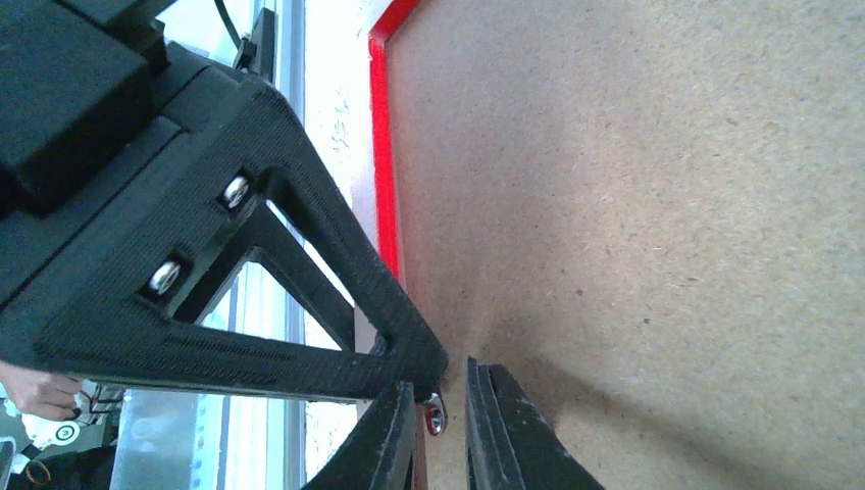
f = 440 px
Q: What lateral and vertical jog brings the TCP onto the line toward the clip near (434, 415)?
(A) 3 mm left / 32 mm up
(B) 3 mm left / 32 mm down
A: B
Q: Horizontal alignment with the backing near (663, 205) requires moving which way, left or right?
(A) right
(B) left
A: A
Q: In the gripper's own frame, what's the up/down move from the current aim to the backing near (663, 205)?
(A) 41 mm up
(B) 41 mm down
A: A
